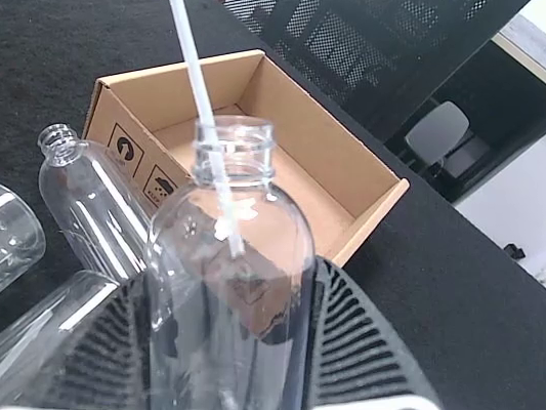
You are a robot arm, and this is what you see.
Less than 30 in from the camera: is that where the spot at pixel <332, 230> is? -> yep
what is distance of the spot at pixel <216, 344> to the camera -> Roughly 4.8 in from the viewpoint.
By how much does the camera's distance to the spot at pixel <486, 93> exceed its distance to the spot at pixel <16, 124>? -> Around 46.7 in, I think.
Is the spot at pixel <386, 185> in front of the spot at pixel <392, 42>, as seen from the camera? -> yep
